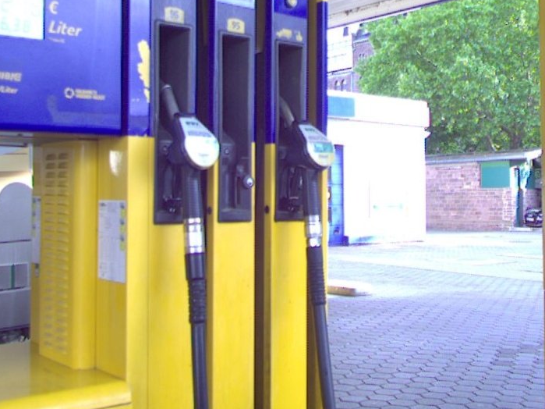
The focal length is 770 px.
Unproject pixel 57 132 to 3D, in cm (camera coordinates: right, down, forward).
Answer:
(-42, -14, 153)

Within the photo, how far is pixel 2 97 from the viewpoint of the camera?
4.10ft

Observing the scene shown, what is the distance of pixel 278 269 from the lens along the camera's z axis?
10704mm

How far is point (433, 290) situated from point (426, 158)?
1413 centimetres

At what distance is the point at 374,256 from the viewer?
19.6 meters

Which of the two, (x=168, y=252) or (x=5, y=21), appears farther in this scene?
(x=168, y=252)

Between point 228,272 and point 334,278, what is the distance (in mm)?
3586

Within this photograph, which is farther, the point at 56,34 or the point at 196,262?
the point at 196,262

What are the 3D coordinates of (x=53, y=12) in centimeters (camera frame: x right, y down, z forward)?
(-40, -33, 139)

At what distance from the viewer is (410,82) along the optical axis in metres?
37.2

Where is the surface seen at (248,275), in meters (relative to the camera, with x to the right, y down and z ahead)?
(-0.32, 0.92, 10.44)

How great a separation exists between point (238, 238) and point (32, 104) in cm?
908

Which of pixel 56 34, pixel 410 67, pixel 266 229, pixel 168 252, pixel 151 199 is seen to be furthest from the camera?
pixel 410 67

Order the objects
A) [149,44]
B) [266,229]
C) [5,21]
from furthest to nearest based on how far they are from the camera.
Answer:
[266,229]
[149,44]
[5,21]

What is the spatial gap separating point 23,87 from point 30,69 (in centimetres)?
4

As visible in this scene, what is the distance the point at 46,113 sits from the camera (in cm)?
151

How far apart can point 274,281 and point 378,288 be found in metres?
2.08

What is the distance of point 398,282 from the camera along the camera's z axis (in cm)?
1290

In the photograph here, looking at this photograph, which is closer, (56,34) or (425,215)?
(56,34)

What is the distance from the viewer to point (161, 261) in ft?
59.3

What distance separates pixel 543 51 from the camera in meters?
3.84

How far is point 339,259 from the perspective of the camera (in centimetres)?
1834

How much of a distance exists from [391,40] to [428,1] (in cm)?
2671
